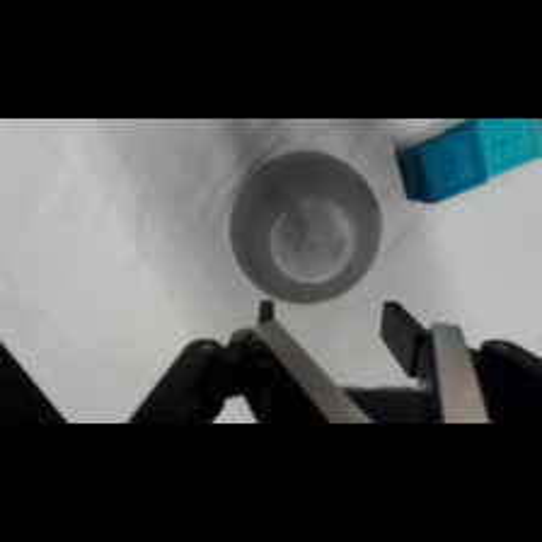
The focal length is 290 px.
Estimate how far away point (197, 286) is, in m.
0.368
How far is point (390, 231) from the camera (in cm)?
35.3
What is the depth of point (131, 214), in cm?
33.9
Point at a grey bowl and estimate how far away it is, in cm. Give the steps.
Pixel: (306, 226)
Endpoints: (241, 260), (371, 196)
Size in pixels = sqrt((371 - 241)^2 + (260 - 196)^2) = 145 px
Physical size ≈ 15.3 cm
Distance = focal length * physical size / size in pixels = 290 * 15.3 / 145 = 30.6 cm
